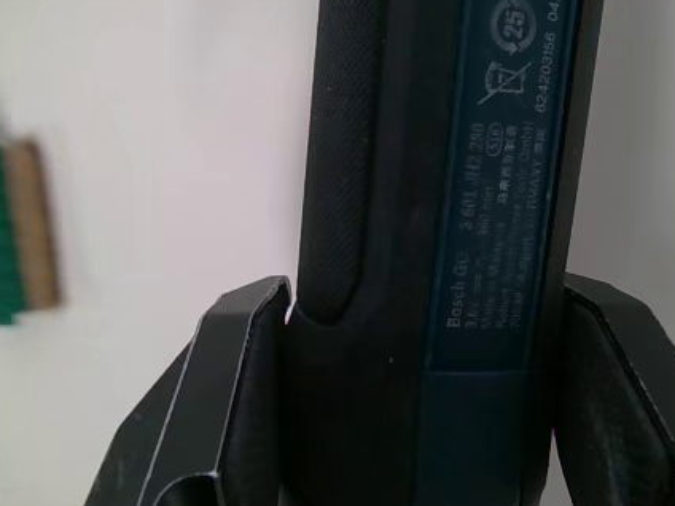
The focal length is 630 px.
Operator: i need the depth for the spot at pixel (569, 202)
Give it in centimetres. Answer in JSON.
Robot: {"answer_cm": 7.3}
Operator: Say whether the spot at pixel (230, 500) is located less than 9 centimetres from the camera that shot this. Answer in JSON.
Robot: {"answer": true}
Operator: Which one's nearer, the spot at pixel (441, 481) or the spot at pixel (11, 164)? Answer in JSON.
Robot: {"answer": "spot at pixel (441, 481)"}
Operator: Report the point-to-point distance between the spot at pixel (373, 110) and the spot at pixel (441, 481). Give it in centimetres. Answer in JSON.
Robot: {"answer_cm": 4.5}
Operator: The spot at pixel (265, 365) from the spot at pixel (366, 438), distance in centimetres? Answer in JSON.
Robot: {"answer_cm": 1.5}
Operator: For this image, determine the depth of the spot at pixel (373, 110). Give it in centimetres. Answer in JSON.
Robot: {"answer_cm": 7.1}
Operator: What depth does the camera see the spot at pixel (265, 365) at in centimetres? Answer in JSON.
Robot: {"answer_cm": 7.7}
